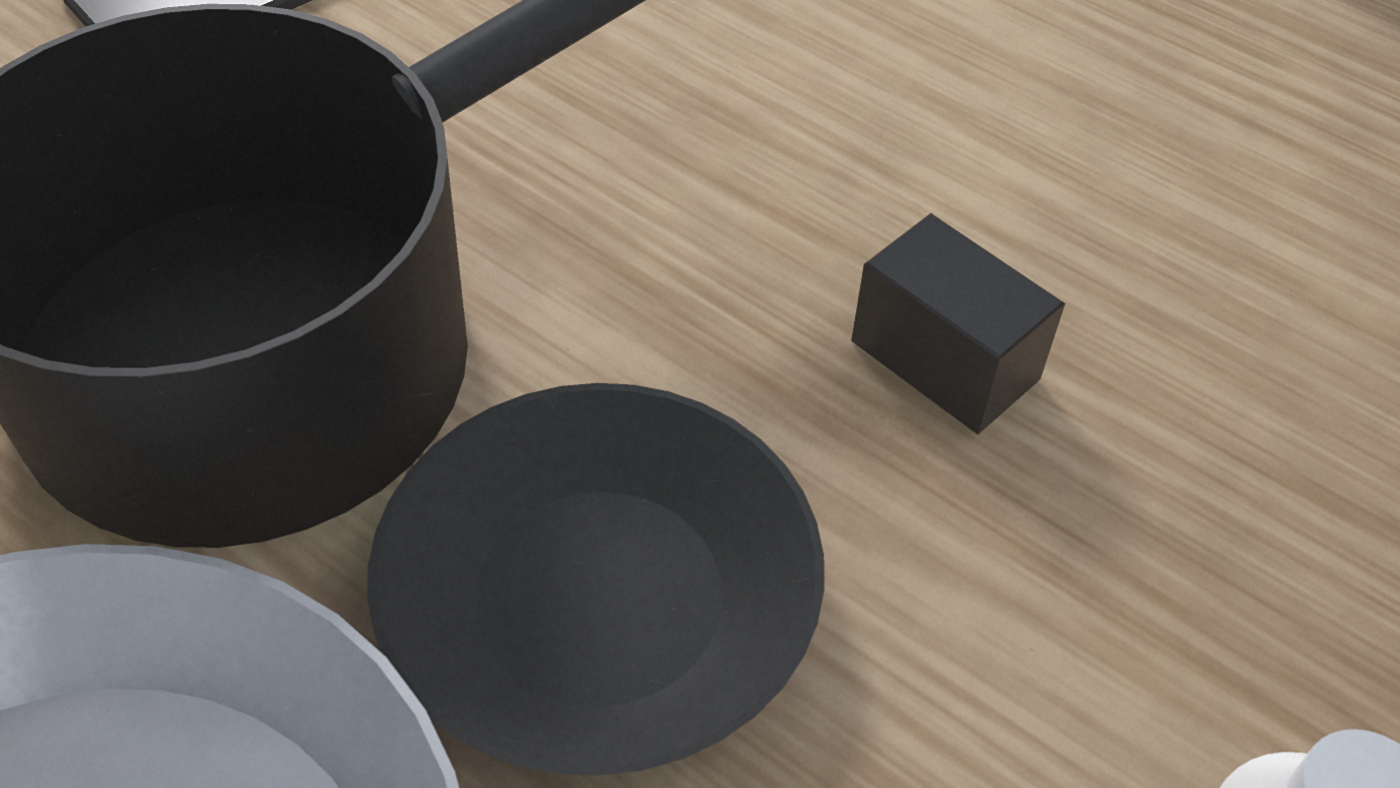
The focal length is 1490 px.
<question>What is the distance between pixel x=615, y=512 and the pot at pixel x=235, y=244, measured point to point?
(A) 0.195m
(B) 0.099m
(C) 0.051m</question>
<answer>A</answer>
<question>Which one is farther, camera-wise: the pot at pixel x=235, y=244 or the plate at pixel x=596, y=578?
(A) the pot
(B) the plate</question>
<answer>A</answer>
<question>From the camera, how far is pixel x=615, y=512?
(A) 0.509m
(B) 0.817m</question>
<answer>A</answer>
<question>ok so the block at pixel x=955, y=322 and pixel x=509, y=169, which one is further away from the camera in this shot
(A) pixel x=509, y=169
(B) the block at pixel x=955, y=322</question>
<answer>A</answer>
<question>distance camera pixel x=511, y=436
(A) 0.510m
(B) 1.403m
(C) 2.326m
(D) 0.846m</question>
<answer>A</answer>
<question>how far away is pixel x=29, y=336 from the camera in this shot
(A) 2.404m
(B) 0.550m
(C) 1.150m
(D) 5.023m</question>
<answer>B</answer>
